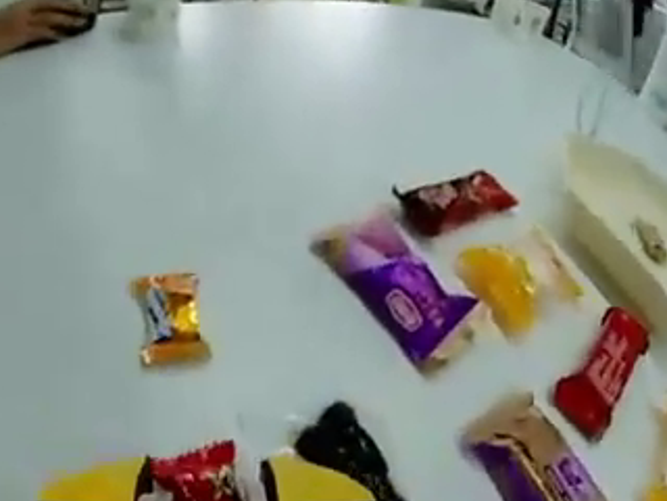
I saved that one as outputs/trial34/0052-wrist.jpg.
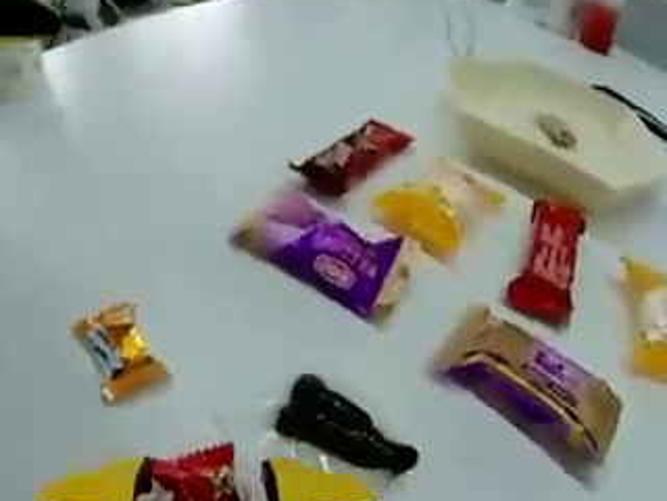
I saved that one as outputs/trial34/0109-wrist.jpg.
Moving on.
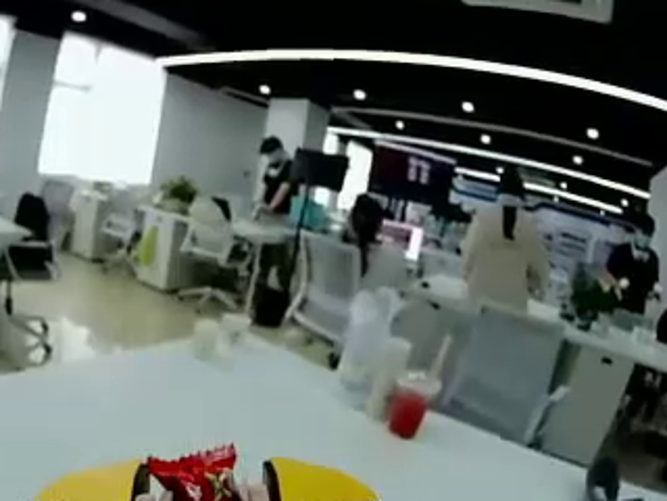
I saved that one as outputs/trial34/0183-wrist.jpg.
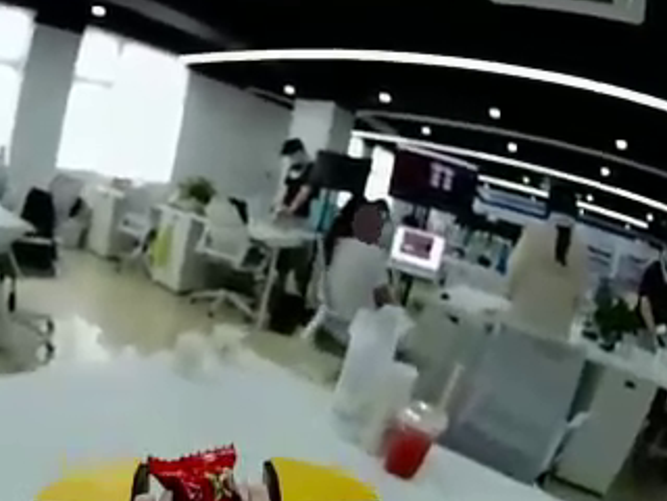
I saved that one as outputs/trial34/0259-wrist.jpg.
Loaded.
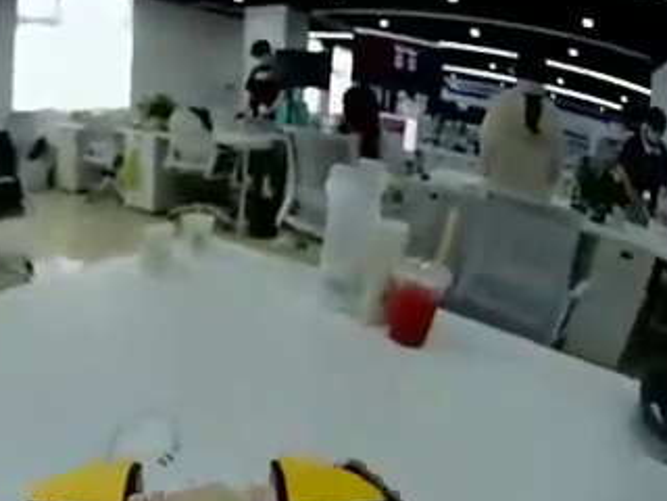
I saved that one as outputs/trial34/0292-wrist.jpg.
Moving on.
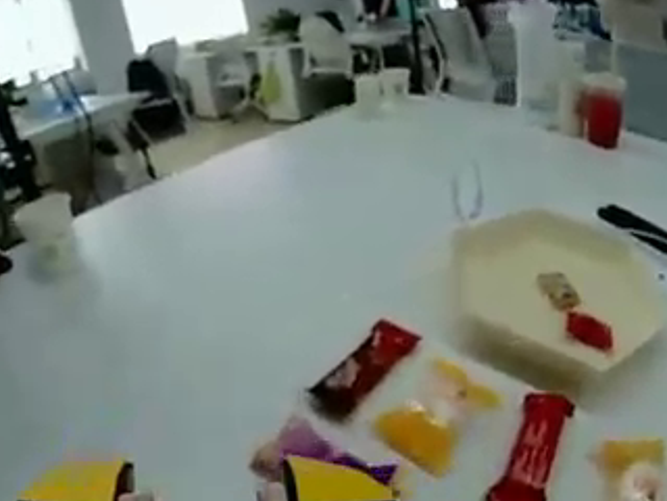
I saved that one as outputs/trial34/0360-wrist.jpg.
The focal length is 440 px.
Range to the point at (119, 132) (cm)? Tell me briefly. Approximately 196.9 centimetres.
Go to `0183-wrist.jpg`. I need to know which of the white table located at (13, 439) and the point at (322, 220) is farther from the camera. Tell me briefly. Looks like the point at (322, 220).
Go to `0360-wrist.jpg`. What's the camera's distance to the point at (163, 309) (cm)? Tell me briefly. Close to 38.0 centimetres.
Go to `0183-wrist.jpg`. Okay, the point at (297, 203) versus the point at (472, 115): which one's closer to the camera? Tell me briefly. The point at (297, 203) is closer.
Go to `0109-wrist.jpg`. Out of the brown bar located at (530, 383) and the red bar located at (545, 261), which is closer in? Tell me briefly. The brown bar is closest.
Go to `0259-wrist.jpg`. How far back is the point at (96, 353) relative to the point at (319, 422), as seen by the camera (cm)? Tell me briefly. I'd say 145.7 centimetres.
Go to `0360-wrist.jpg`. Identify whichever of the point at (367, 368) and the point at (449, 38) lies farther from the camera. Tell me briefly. It's the point at (449, 38).
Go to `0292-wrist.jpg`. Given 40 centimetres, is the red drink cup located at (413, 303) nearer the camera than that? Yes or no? no
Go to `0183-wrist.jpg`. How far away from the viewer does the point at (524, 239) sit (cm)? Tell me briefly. The camera is 229.0 centimetres from the point at (524, 239).
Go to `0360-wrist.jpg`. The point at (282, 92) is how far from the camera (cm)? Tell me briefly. It's about 391.7 centimetres away.
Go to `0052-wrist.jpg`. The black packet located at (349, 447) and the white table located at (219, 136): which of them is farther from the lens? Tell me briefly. It would be the white table.
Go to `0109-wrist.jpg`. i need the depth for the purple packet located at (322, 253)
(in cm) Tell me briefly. It's roughly 19.5 centimetres from the lens.
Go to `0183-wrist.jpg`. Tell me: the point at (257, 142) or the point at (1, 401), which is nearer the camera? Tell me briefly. The point at (1, 401), I think.
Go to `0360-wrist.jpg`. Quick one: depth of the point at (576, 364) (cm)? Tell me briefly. The depth is 25.5 centimetres.
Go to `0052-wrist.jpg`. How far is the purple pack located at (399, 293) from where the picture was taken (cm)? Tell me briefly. Roughly 19.0 centimetres from the viewpoint.
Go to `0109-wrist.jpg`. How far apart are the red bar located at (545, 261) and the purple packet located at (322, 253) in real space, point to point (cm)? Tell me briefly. Around 11.5 centimetres.
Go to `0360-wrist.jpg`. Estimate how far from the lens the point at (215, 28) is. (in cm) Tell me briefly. Estimated at 501.9 centimetres.
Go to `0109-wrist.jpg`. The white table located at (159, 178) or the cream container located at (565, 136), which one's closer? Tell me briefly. The white table, by the look of it.
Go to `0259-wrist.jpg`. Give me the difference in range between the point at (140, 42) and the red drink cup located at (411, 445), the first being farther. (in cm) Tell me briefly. Around 408.8 centimetres, I think.
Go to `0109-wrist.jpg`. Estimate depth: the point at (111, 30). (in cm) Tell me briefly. 56.3 centimetres, roughly.
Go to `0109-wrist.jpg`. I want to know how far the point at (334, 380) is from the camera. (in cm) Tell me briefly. The depth is 16.5 centimetres.
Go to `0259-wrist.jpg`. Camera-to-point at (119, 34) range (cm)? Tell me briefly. 451.6 centimetres or so.
